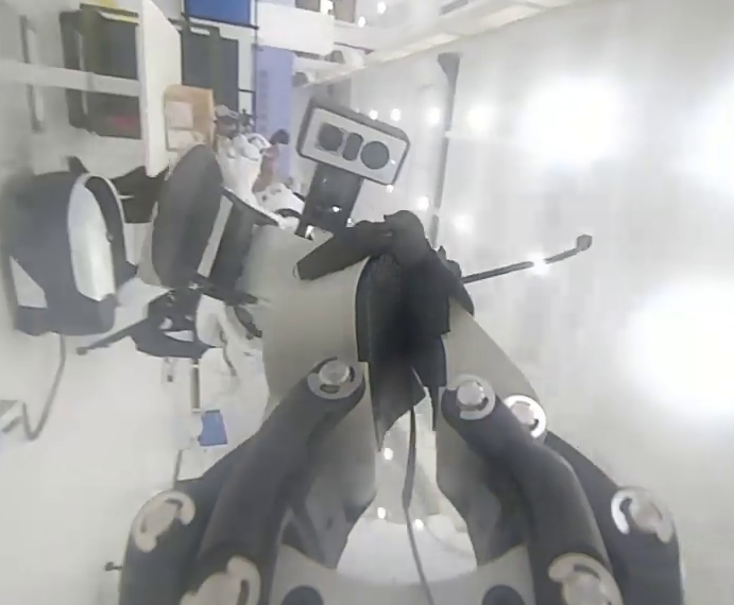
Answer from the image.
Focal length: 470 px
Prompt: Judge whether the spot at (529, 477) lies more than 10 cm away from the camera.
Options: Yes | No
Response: No

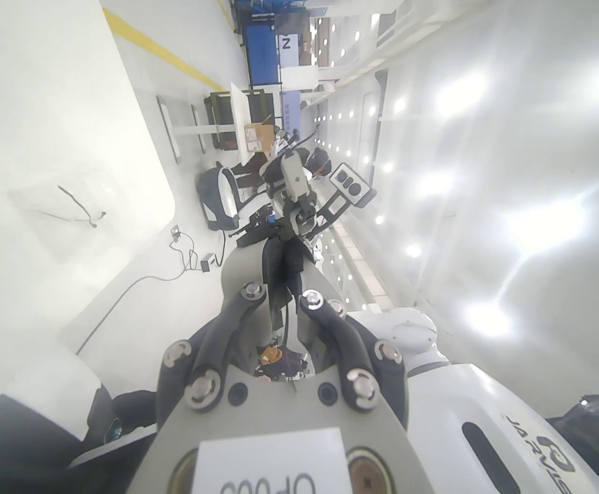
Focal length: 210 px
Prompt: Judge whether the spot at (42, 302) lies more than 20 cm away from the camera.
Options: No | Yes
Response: Yes

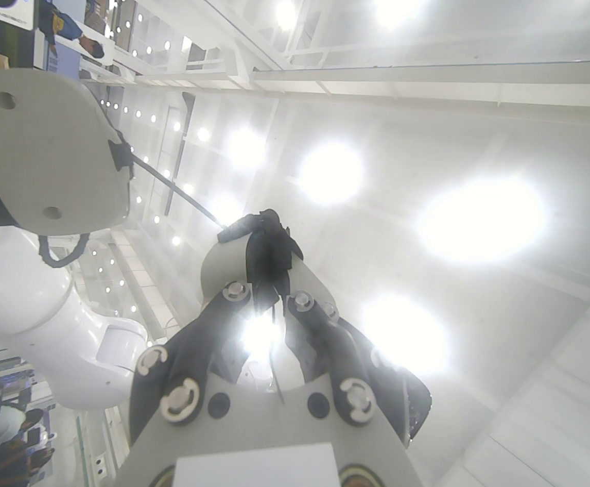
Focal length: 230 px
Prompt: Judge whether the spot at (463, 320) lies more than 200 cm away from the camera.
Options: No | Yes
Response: Yes

